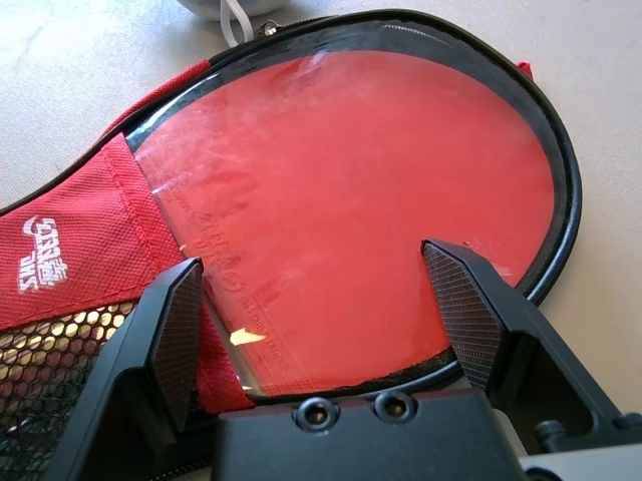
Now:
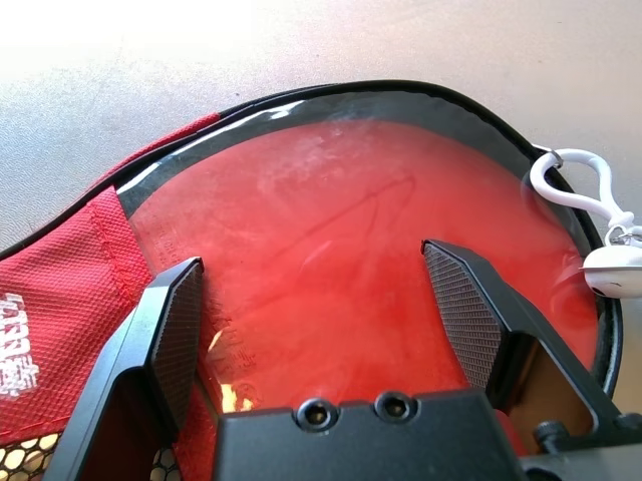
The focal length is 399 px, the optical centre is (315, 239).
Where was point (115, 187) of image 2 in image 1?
[124, 134]
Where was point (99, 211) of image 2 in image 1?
[111, 153]
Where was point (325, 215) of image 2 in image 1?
[295, 132]
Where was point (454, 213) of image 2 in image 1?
[414, 118]
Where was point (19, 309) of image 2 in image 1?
[52, 228]
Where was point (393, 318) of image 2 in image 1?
[355, 207]
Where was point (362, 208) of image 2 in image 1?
[328, 123]
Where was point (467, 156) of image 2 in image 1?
[428, 68]
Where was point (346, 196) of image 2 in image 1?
[314, 115]
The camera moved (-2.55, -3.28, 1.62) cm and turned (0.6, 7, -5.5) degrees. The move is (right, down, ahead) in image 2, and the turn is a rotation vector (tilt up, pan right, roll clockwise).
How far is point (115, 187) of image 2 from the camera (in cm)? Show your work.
In image 1: (124, 134)
Lens distortion: small
Corrected for the turn = (124, 134) rotated by (-0.6, -7, 5.5) degrees = (73, 110)
Shift in y = 110 − 187 = -77 px
Pixels from centre = 110 − 239 = -129 px
Depth = (focal length × move down − pixels from centre × move ahead) ÷ shift = (399 × (-3.28) − (-129) × 1.62) ÷ (-77) = (-1308.72 − (-208.98)) ÷ (-77) = -1099.74 ÷ (-77) = 14.3 cm
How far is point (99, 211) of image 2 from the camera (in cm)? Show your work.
In image 1: (111, 153)
Lens distortion: small
Corrected for the turn = (111, 153) rotated by (-0.6, -7, 5.5) degrees = (56, 128)
Shift in y = 128 − 211 = -83 px
Pixels from centre = 128 − 239 = -111 px
Depth = (focal length × move down − pixels from centre × move ahead) ÷ shift = (399 × (-3.28) − (-111) × 1.62) ÷ (-83) = (-1308.72 − (-179.82)) ÷ (-83) = -1128.9 ÷ (-83) = 13.6 cm
